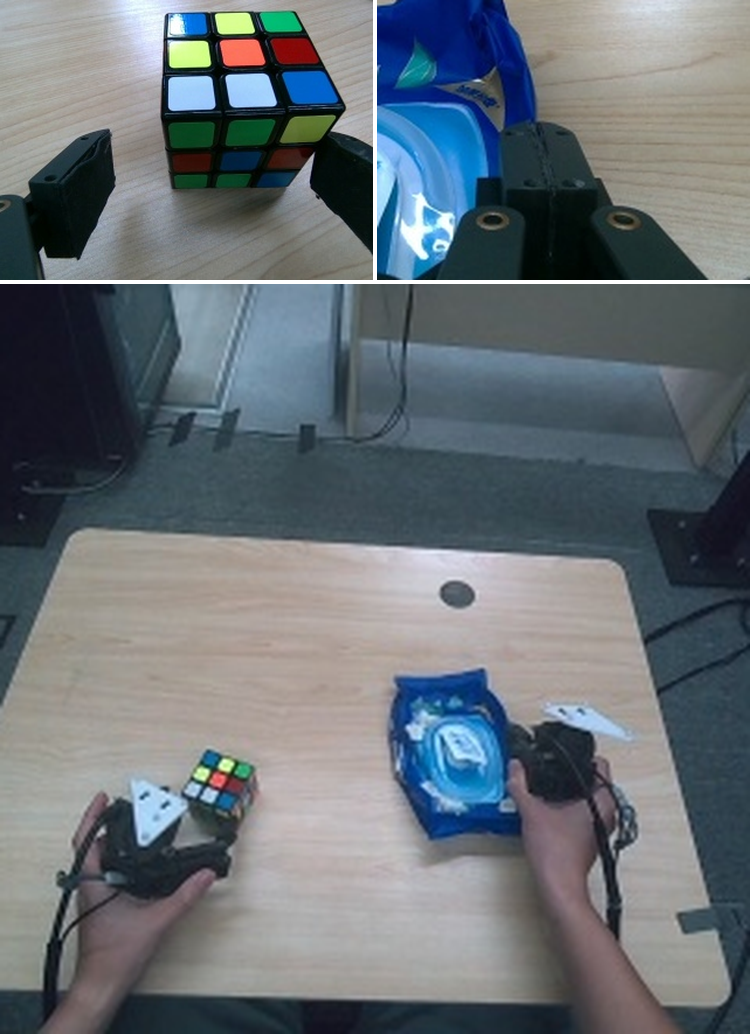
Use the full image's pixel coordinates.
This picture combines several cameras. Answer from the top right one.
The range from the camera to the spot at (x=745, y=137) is 15 centimeters.
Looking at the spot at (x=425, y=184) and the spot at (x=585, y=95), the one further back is the spot at (x=585, y=95).
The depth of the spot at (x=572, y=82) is 17 centimeters.
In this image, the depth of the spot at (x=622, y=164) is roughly 15 centimeters.
